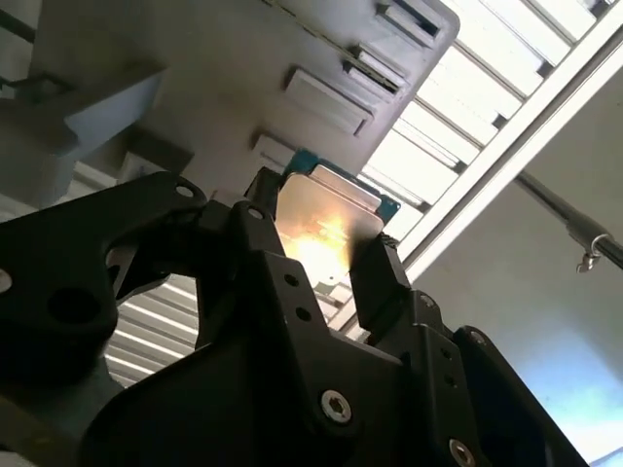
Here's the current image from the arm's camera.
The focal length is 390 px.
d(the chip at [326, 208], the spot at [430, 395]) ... 0.076 m
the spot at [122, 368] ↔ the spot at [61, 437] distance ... 0.392 m
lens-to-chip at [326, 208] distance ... 0.137 m
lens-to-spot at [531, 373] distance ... 1.704 m
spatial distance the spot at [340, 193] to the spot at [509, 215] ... 1.300 m
